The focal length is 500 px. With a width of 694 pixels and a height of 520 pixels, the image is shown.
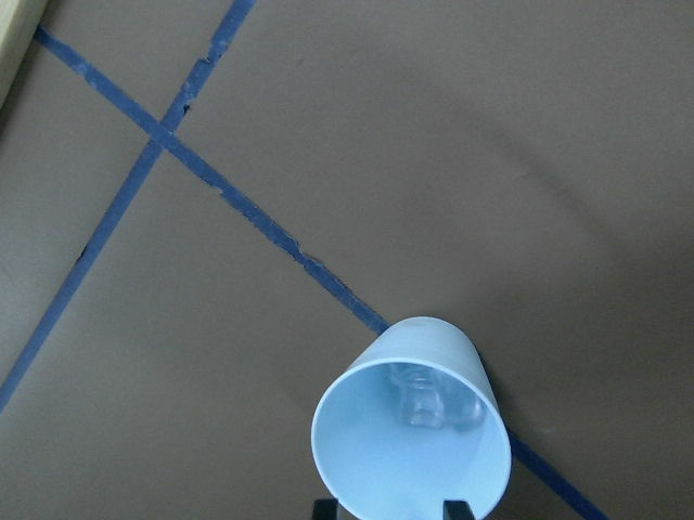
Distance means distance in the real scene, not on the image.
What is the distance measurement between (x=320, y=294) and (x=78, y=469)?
0.741ft

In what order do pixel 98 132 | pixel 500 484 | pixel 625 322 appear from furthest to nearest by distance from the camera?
pixel 98 132, pixel 625 322, pixel 500 484

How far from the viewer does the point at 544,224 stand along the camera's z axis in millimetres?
242

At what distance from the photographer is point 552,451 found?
0.866ft

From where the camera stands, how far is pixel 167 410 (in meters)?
0.319

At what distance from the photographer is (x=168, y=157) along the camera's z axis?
0.283 metres

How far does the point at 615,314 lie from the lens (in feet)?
0.796

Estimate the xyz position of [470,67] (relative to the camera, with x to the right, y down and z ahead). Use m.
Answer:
(0.057, -0.090, 0.236)

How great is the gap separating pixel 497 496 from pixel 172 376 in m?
0.210

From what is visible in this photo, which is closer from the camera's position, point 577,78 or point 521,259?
point 577,78

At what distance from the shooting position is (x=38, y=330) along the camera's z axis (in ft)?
1.087

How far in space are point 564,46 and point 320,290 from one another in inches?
6.62

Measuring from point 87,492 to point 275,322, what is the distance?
20.1 cm

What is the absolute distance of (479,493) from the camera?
0.195 metres

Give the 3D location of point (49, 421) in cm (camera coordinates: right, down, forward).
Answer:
(-20.7, 11.3, 34.5)

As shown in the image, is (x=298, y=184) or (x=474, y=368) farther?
(x=298, y=184)

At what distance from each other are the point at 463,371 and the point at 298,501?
17.5 centimetres

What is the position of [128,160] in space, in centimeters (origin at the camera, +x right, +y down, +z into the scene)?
(-12.7, -5.6, 28.9)

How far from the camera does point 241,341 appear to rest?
11.65 inches

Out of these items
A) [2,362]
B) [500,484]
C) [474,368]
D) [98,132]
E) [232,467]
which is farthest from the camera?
[2,362]

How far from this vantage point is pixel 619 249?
0.776 ft

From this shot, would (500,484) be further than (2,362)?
No

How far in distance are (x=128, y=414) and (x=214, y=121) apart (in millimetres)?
198
